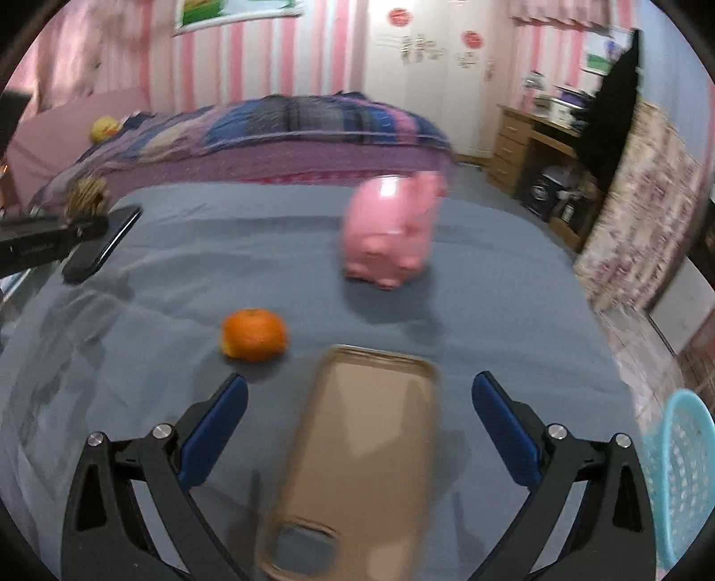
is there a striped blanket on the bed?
yes, there is
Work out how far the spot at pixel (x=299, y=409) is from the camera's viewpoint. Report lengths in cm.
15.1 cm
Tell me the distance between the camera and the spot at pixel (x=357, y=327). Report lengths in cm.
19.9 cm
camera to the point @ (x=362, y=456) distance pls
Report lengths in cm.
13.1 cm
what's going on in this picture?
a robot gripper with two fingers is over a grey table holding a small orange object, a pink piggy bank and a flat tan item with a cutout, with a bedroom behind.
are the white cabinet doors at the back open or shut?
shut
